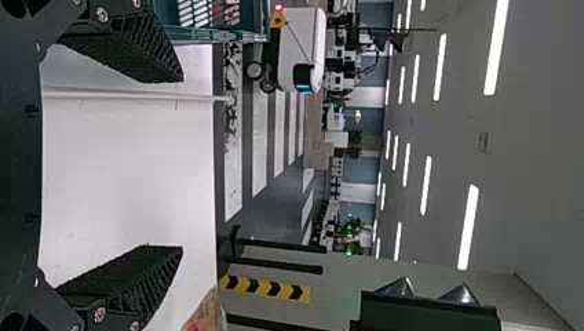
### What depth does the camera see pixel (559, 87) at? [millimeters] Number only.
2442

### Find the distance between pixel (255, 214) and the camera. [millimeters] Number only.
3552

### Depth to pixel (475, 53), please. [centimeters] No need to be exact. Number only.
421

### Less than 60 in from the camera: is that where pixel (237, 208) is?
nope

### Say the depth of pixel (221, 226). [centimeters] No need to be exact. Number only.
259

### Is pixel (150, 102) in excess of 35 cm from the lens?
yep

